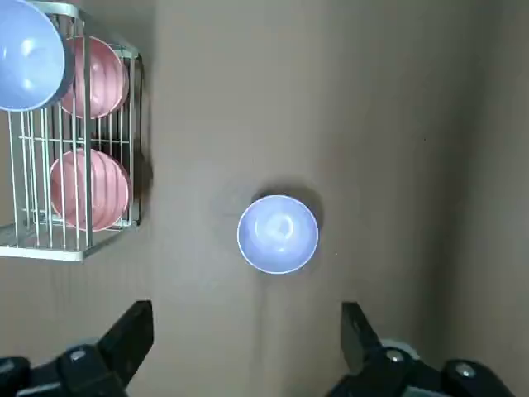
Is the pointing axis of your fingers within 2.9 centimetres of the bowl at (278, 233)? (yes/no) no
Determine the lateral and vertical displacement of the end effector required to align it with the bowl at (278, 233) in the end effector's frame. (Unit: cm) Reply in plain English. The in-plane displacement from the gripper axis to the bowl at (278, 233) amounts to 2.3 centimetres right and 5.9 centimetres down.
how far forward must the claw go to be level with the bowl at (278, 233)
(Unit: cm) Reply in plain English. Along the gripper's pointing direction, the bowl at (278, 233) lies ahead of the fingertips by 42.3 centimetres.
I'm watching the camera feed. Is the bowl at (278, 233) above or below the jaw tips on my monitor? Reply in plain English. The bowl at (278, 233) appears above the jaw tips in the image.
